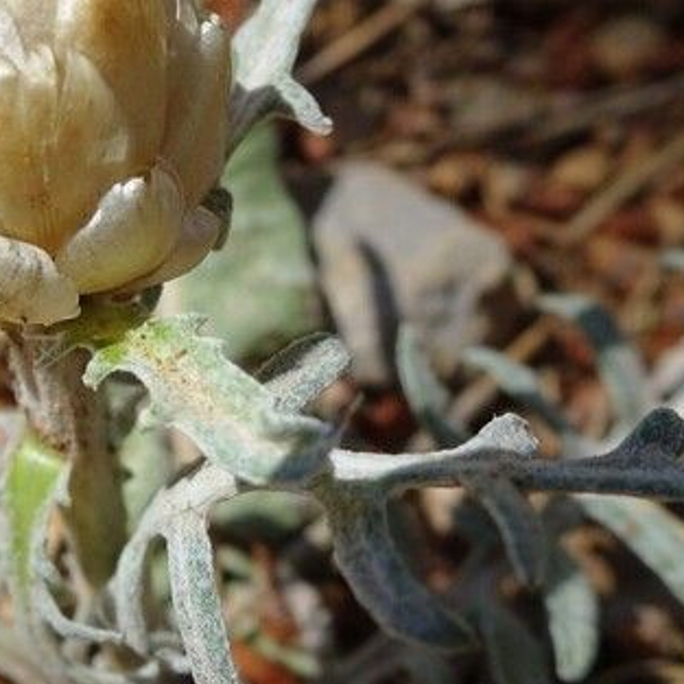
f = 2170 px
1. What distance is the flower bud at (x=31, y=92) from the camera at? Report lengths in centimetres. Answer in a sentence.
The distance between the lens and the flower bud at (x=31, y=92) is 17 centimetres.
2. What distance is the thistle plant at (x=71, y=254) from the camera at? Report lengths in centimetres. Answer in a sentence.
The distance between the lens and the thistle plant at (x=71, y=254) is 17 centimetres.
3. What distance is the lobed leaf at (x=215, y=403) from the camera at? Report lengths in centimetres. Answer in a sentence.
The distance between the lens and the lobed leaf at (x=215, y=403) is 17 centimetres.
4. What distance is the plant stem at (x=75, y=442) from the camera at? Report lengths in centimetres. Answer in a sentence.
The distance between the lens and the plant stem at (x=75, y=442) is 20 centimetres.
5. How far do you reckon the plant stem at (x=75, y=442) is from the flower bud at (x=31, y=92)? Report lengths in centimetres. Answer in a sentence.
Measured point to point, the plant stem at (x=75, y=442) and the flower bud at (x=31, y=92) are 5 centimetres apart.
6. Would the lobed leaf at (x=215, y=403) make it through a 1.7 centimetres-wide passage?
yes
